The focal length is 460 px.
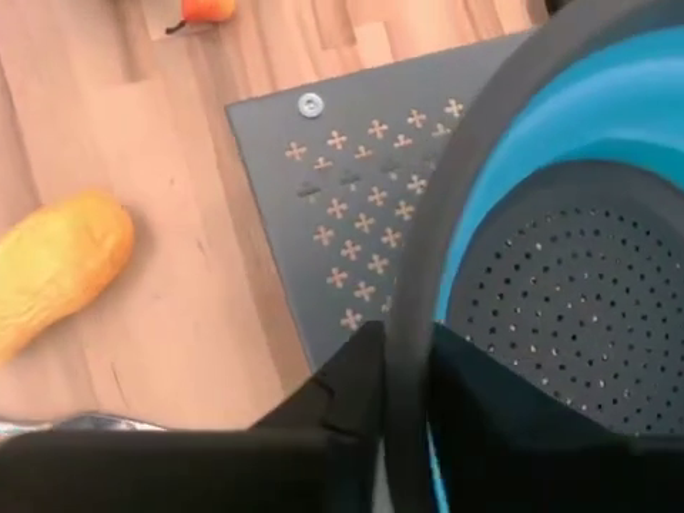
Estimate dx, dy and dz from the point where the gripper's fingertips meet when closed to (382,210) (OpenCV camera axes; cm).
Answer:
(-0.2, -3.6, 6.5)

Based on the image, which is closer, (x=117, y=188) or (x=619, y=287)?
(x=619, y=287)

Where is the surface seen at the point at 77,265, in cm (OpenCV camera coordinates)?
(-14.5, 0.5, 26.4)

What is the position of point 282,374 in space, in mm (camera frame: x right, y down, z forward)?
(-39, 79, 315)

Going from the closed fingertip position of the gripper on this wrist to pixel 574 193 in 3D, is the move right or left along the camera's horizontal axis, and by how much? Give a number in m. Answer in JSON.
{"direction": "right", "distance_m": 0.067}

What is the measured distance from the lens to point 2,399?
29.7cm

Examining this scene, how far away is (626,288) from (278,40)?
10.75 inches

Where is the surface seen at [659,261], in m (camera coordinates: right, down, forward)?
(0.119, 0.002, 0.167)

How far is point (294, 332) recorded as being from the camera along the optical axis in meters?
0.32

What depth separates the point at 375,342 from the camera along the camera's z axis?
92 mm

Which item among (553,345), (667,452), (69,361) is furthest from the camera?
(69,361)

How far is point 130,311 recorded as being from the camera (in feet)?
1.01

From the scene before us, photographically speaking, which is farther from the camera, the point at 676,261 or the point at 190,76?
the point at 190,76

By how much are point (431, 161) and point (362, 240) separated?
0.131 ft

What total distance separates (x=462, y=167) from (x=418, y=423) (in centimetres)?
4.9

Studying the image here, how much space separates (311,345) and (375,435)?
3.84 inches

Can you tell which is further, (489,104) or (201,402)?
(201,402)

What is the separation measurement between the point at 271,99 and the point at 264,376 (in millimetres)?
199

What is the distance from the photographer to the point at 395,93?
0.18 meters

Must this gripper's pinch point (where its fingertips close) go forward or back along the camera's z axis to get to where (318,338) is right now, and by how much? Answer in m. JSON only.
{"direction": "forward", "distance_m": 0.059}

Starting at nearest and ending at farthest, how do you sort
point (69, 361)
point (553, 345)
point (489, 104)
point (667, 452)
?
point (667, 452)
point (489, 104)
point (553, 345)
point (69, 361)

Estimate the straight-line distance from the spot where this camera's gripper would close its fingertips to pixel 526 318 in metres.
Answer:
0.07

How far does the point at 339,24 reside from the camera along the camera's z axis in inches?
13.12

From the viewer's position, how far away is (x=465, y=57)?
0.595 ft

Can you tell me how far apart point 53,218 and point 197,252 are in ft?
0.27

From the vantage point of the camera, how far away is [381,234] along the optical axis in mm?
172

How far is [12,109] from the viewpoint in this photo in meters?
0.31
